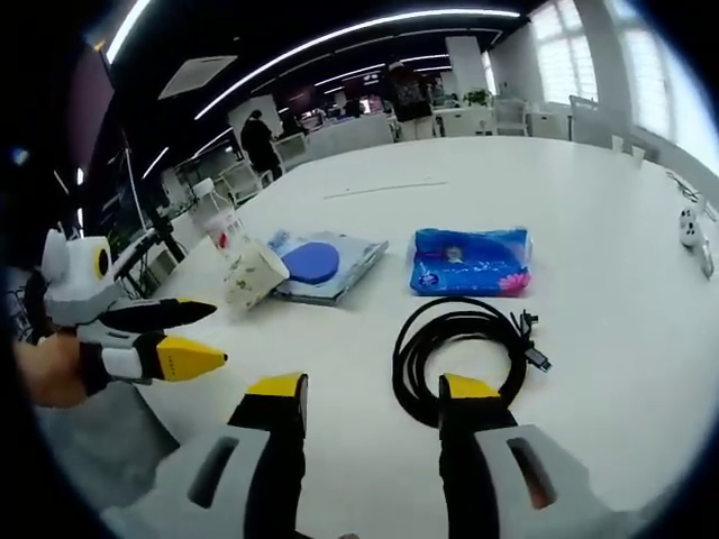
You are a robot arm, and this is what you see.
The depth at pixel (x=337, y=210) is 47.7 cm.
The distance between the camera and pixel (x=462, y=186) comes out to 42.7 cm.
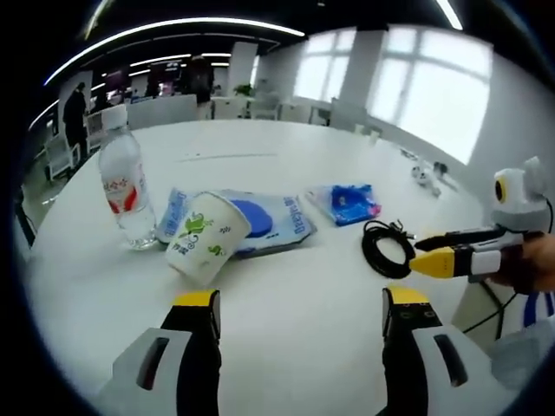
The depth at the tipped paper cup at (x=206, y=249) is 15.0 cm.
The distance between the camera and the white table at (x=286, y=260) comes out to 22.7 cm.
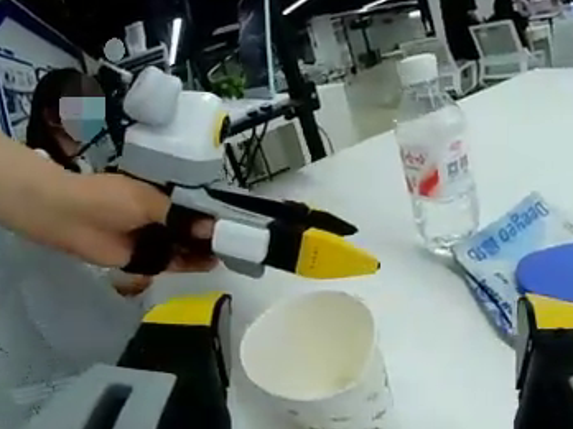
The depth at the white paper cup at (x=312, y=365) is 18.3 cm.
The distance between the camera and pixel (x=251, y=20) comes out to 61.2 cm.
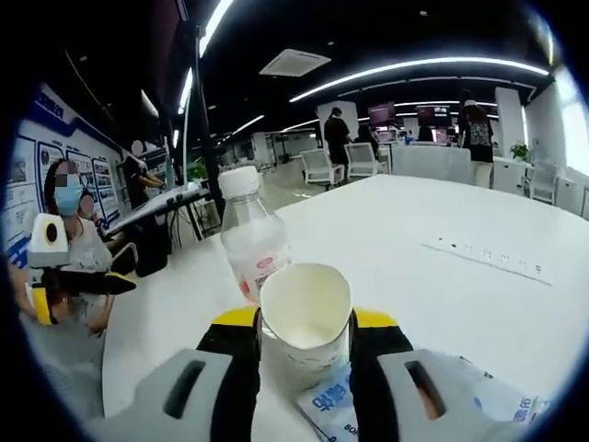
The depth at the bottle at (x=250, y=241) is 14.2 cm.
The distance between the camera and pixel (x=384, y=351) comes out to 6.5 cm.
